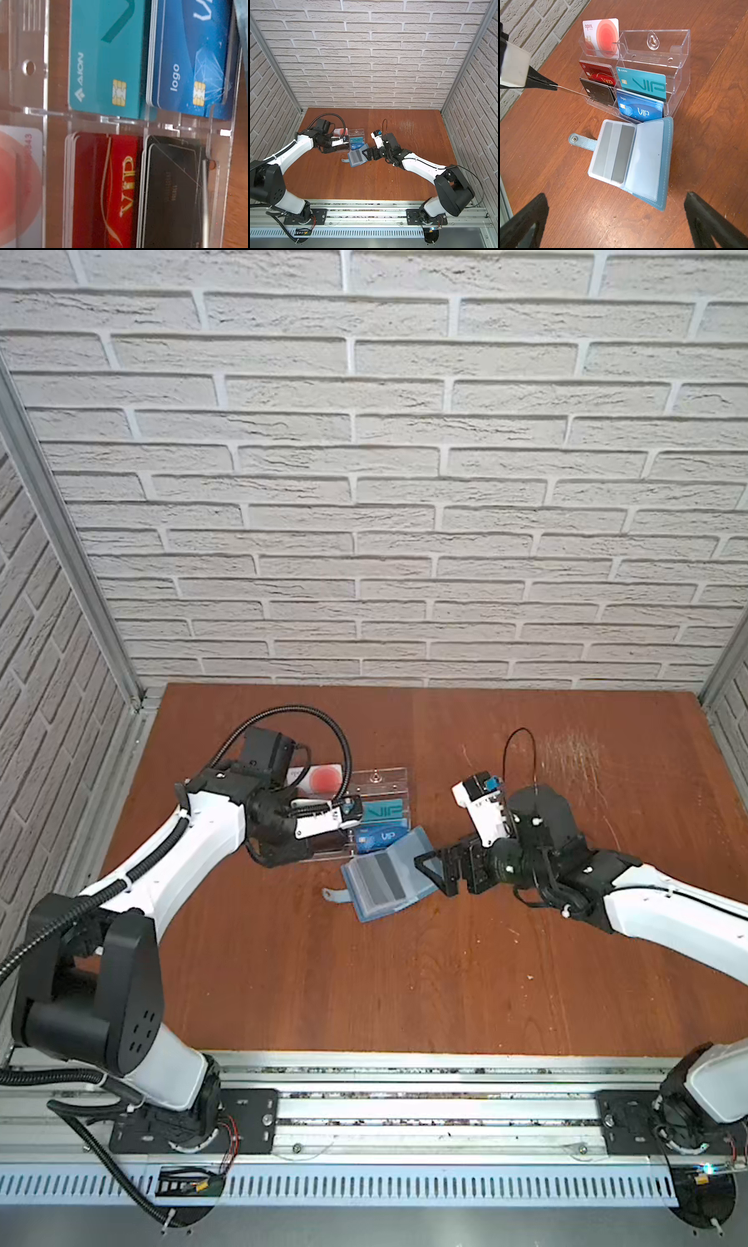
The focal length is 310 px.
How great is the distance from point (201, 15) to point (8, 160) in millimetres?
112

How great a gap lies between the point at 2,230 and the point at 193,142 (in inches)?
4.00

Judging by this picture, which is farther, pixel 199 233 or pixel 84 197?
pixel 199 233

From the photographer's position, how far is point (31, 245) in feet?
0.523

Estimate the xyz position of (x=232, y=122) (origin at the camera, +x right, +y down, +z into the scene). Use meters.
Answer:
(0.065, -0.001, 0.181)

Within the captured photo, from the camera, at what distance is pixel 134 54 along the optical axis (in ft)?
0.542

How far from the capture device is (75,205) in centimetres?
14.3

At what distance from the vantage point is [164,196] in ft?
0.514

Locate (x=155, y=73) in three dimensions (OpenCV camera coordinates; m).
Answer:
(0.015, -0.021, 0.150)

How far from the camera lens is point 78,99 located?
150mm

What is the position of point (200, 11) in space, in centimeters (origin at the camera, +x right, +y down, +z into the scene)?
(3.9, -5.2, 16.2)

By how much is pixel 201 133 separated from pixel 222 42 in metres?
0.047

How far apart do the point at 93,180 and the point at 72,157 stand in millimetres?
14

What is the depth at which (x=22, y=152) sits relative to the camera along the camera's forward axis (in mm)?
158

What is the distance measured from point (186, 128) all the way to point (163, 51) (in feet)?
0.126

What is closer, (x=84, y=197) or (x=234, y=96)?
(x=84, y=197)

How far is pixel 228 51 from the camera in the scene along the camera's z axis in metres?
0.171

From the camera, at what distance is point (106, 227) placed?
0.156 meters

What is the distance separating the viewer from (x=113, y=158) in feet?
0.516

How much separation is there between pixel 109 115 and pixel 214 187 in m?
0.077
